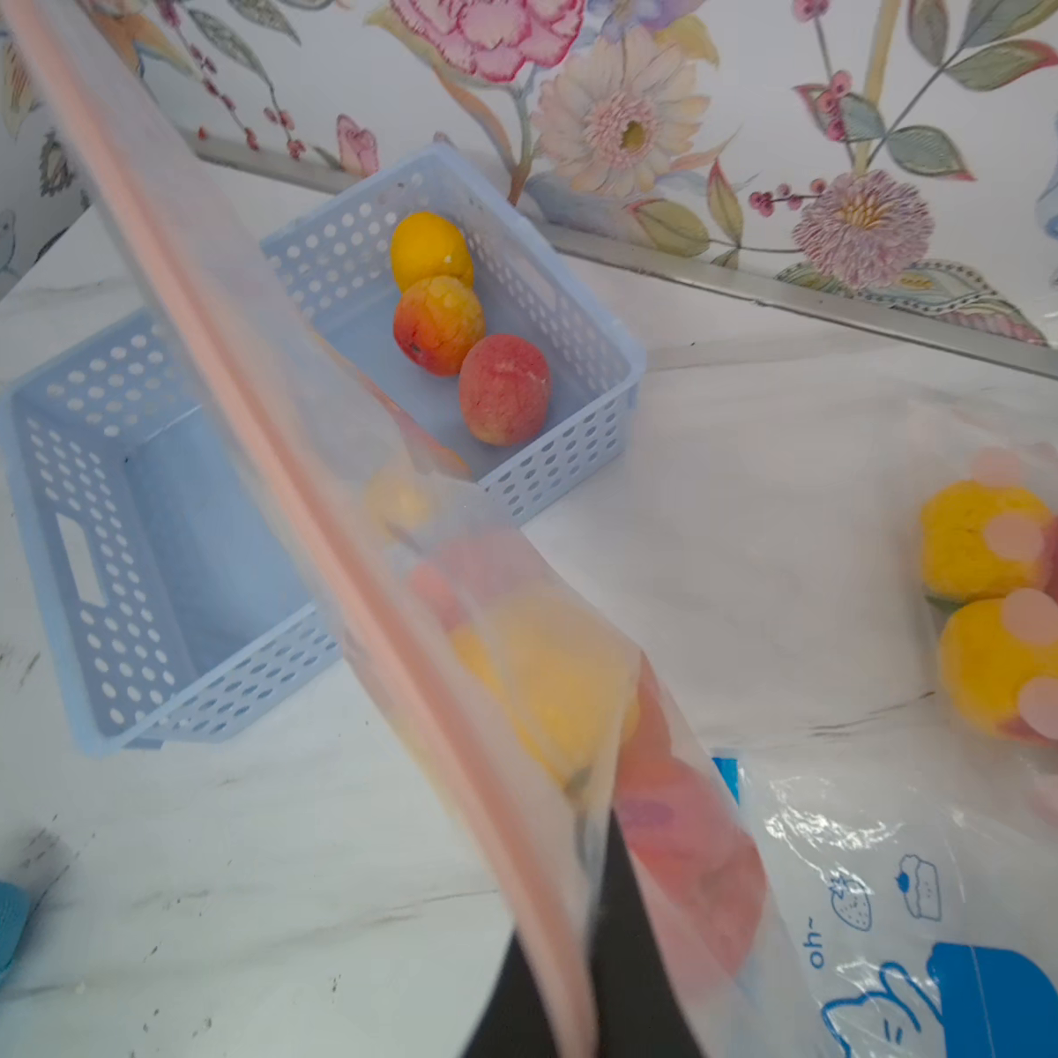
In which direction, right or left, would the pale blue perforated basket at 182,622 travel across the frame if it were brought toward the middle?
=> Right
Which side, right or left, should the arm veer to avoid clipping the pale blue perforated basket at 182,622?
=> Right
